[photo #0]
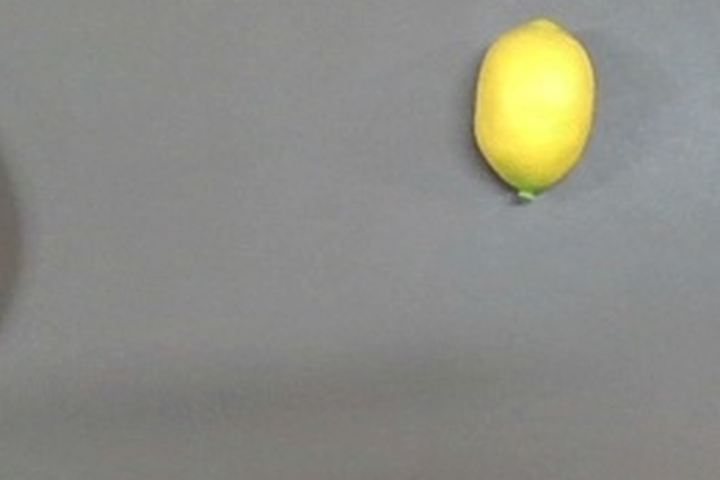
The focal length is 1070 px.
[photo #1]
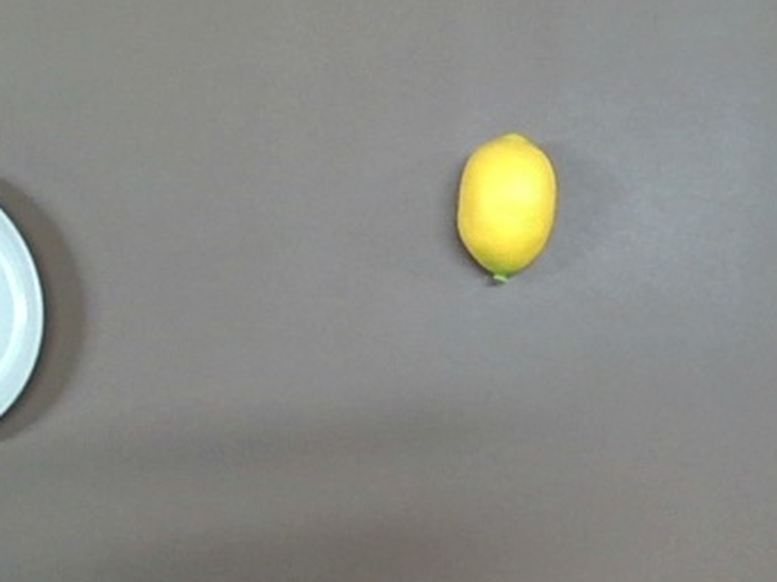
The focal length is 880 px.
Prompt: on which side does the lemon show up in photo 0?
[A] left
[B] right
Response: B

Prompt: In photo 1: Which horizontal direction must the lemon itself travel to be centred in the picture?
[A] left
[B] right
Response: A

